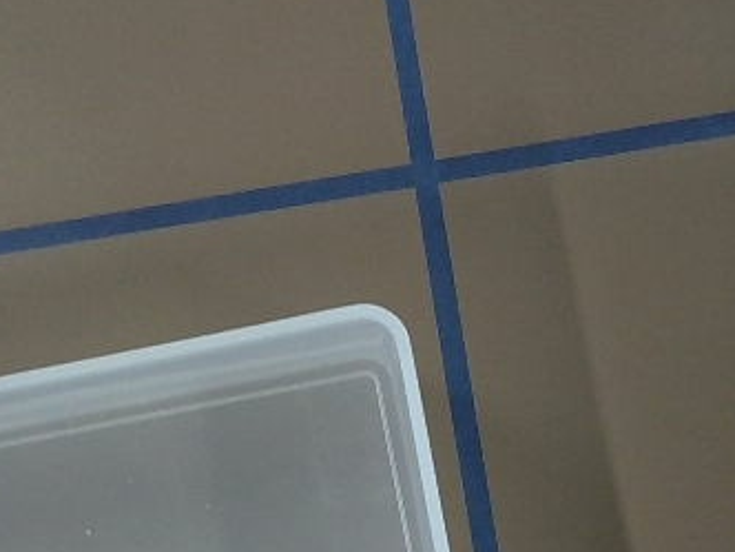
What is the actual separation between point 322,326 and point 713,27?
0.227m

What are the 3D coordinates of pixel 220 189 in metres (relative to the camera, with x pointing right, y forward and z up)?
(-0.062, 0.434, 0.036)

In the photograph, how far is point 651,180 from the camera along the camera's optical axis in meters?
0.425

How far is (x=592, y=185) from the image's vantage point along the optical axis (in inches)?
16.76

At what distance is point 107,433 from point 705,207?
26.2 cm

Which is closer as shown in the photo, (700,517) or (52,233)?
(700,517)

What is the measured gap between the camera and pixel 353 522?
0.414m

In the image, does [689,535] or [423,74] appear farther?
[423,74]

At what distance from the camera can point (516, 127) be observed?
1.412 feet

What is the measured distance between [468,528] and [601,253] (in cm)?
12.4

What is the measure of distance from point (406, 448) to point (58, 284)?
6.33 inches

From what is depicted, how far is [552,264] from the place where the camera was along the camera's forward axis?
423 millimetres

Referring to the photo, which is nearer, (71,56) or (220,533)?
(220,533)

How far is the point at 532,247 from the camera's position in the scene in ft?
1.391

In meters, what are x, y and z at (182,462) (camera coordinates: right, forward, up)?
(-0.076, 0.420, -0.076)

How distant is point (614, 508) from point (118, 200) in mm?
240

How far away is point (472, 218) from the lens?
1.400 feet

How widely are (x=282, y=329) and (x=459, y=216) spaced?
0.132m

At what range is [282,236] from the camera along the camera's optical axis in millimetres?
430

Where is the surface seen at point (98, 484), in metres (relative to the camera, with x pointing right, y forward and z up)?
(-0.110, 0.421, -0.085)

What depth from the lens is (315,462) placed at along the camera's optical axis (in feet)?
1.368
